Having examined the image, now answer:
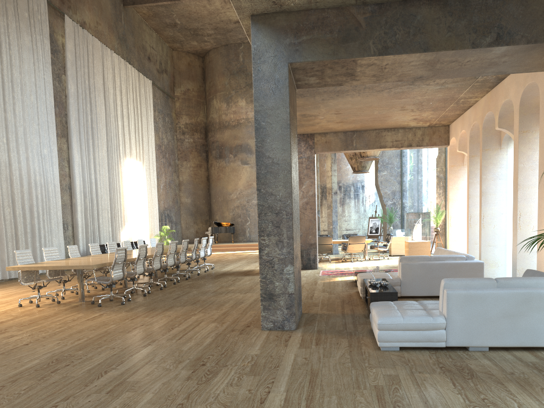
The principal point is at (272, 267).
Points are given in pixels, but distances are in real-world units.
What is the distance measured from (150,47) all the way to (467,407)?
81.8ft

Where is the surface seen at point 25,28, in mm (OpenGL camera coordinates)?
(-7292, 7054, -13796)

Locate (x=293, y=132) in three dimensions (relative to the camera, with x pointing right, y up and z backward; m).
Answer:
(0.28, 1.76, -6.10)

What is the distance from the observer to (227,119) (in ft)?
88.3

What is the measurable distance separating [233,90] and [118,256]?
2081 cm

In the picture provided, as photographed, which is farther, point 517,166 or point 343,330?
point 517,166

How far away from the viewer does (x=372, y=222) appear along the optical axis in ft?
73.8

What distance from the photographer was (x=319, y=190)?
66.0 feet

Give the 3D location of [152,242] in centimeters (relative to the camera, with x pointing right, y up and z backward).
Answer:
(-377, 78, -1477)

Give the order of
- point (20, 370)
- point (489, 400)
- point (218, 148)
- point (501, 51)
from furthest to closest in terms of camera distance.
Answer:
point (218, 148), point (501, 51), point (20, 370), point (489, 400)

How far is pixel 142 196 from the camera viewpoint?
72.1 feet

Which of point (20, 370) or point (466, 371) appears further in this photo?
point (20, 370)

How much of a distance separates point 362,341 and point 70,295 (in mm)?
6882

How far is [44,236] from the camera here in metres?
14.5

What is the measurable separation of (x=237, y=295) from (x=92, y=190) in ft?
35.7

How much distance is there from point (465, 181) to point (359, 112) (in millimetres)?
4038

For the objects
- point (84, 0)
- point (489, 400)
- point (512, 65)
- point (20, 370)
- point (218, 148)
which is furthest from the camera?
point (218, 148)

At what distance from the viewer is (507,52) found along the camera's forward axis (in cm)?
547

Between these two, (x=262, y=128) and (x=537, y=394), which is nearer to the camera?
(x=537, y=394)

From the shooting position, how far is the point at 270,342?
533 centimetres

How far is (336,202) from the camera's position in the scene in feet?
63.5

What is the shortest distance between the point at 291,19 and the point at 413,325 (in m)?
3.82

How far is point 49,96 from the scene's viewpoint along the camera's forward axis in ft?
48.7
